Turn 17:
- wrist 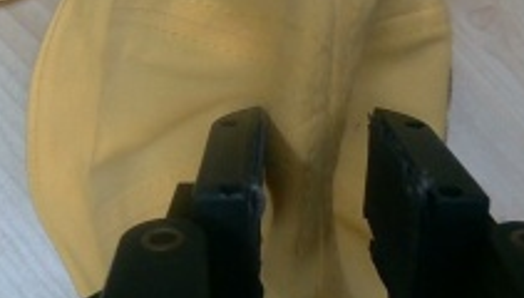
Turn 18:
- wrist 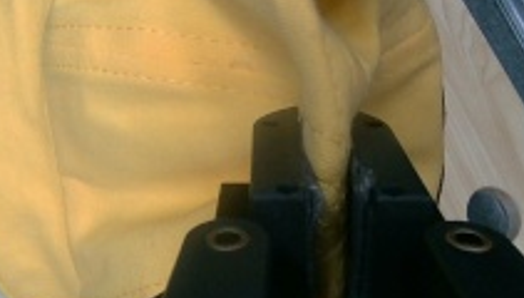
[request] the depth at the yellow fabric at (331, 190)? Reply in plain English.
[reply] The depth of the yellow fabric at (331, 190) is 3.6 inches.
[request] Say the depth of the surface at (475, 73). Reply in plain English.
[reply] Judging by eye, the surface at (475, 73) is 19.3 inches from the camera.
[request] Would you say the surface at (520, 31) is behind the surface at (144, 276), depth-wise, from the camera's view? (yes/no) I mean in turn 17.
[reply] yes
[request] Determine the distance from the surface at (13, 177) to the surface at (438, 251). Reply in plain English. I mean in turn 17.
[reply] The distance separating the surface at (13, 177) and the surface at (438, 251) is roughly 7.6 inches.
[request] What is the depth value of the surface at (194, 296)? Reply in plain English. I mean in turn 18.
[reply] The z-distance from the camera to the surface at (194, 296) is 2.5 inches.
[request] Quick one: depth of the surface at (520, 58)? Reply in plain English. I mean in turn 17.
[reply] The distance from the camera to the surface at (520, 58) is 10.2 inches.
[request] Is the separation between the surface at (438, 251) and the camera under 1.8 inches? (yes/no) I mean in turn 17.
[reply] no
